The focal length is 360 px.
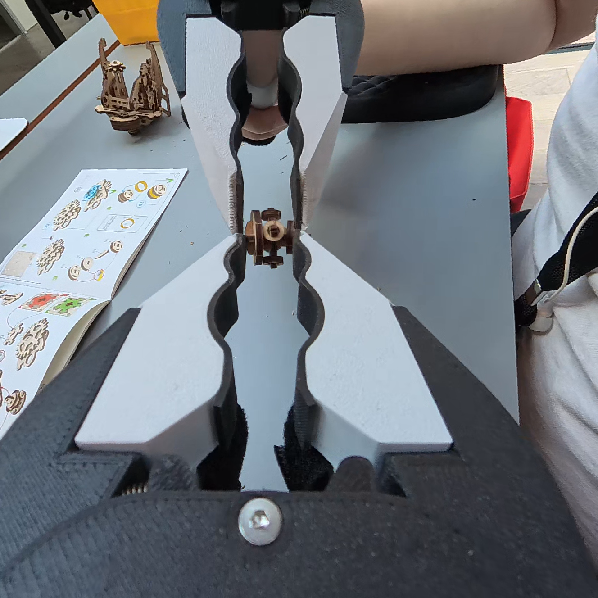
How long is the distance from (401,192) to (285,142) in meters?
0.130

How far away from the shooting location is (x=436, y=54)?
29.3 centimetres

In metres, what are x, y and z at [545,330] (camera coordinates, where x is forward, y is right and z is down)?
(0.223, 0.141, 0.016)

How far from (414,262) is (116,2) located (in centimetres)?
61.5

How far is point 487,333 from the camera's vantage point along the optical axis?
0.213 m

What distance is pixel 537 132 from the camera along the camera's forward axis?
1.288 metres

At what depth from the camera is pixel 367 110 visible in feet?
1.055

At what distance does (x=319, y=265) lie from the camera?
0.367 ft

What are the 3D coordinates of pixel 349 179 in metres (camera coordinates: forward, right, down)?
(0.296, 0.041, -0.100)

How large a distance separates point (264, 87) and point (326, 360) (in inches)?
7.09

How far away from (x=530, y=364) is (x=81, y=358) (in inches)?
9.56

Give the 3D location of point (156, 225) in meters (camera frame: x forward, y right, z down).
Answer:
(0.311, -0.128, -0.067)

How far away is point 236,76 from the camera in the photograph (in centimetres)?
15.3

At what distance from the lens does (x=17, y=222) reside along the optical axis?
355mm

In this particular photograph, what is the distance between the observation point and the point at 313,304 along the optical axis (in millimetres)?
101

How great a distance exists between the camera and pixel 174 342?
0.084 metres
